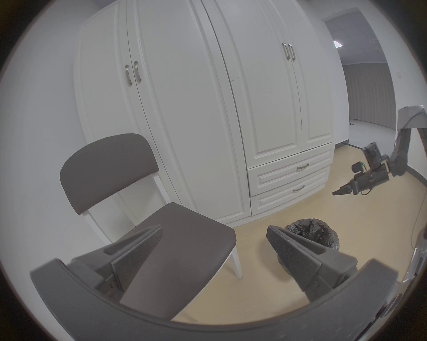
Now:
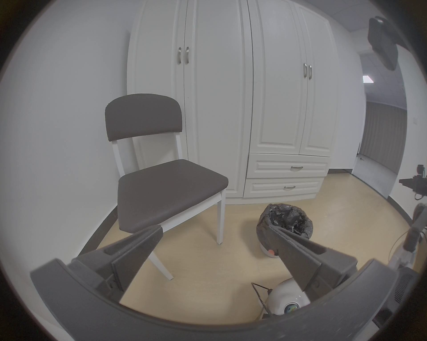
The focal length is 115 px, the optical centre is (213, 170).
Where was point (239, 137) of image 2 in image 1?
[231, 155]
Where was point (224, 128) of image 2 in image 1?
[209, 150]
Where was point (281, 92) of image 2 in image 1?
[267, 85]
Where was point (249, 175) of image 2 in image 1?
[253, 193]
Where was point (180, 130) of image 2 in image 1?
[156, 169]
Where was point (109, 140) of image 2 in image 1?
[78, 213]
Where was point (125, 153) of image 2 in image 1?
[109, 203]
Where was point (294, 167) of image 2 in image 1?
[299, 168]
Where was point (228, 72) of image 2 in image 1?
[194, 77]
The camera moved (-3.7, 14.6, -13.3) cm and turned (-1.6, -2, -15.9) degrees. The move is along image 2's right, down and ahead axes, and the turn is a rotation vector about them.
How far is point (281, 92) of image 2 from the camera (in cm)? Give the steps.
In image 1: (267, 85)
Lens distortion: too large to triangulate
Depth ~ 55.8 cm
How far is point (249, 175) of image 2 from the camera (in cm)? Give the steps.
In image 1: (253, 193)
Lens distortion: small
Without the rotation = (253, 193) rotated by (1.6, 2, 15.9) degrees = (250, 201)
Parallax in y = 201 - 175 = 26 px
Pixels from centre = 201 - 170 = 31 px
Depth = (focal length * move down - pixels from centre * move ahead) / parallax = (115 * 14.6 - 31 * (-13.3)) / 26 = (1679 - (-412.3)) / 26 = 2091.3 / 26 = 80.4 cm
